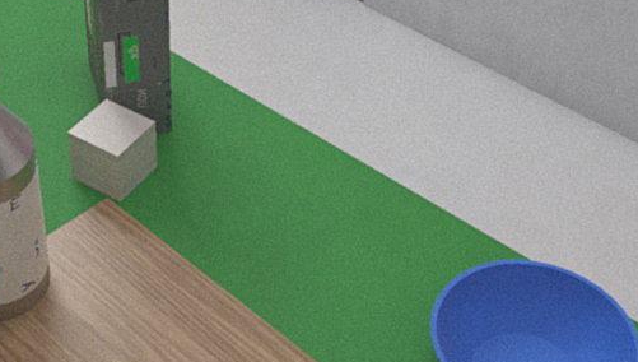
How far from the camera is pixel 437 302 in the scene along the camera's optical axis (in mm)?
682

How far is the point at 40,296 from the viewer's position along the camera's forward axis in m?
0.707

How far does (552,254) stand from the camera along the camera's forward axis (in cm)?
180.5

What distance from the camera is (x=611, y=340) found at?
0.690m

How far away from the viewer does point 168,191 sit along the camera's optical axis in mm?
784

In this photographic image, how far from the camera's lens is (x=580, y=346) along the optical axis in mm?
703

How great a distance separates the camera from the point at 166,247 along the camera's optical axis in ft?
2.454

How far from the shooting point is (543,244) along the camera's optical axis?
181.9 centimetres

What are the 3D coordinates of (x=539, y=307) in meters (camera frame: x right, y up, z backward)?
(0.128, -0.074, -0.715)

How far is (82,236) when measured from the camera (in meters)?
0.750
